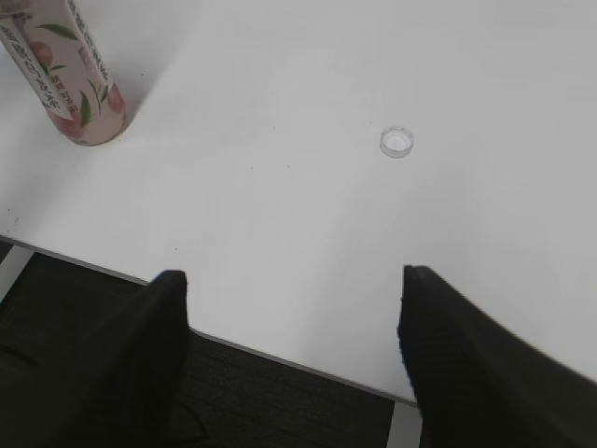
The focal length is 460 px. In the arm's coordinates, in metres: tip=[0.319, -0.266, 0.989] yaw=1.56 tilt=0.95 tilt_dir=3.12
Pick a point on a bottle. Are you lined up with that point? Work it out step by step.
Bottle: at (74, 89)
Going straight down, the gripper lands at: (282, 408)
Error right in the picture ≈ -0.171 m
Error up in the picture ≈ 0.233 m
Picture right, in the arm's axes = (cos(yaw), sin(yaw)) = (cos(1.56), sin(1.56)) = (0.011, 1.000)
Picture up, in the arm's axes = (-sin(yaw), cos(yaw)) = (-1.000, 0.011)
Move = error right × picture right + error up × picture up = -0.171 × (0.011, 1.000) + 0.233 × (-1.000, 0.011) = (-0.235, -0.168) m
Goal = tip + move = (0.319, -0.266) + (-0.235, -0.168) = (0.084, -0.434) m
Distance to move = √((-0.235)² + (-0.168)²) = 0.289 m
Lined up (within 0.02 m)? 0.289 ≥ 0.02, so no
